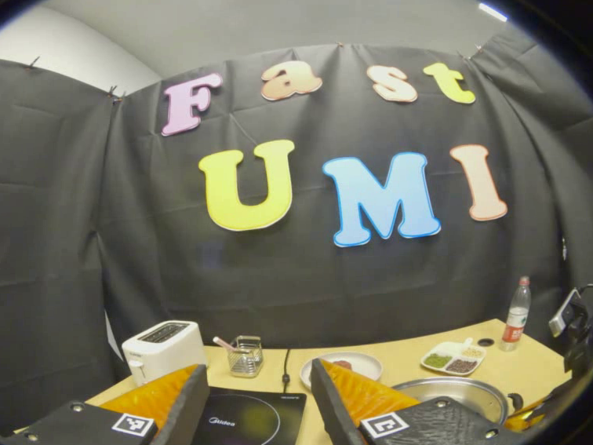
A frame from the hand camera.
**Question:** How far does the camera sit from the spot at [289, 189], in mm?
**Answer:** 826

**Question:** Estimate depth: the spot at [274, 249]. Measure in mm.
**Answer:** 807

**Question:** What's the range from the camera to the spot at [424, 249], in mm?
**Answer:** 775

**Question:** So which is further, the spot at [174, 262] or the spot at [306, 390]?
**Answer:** spot at [174, 262]

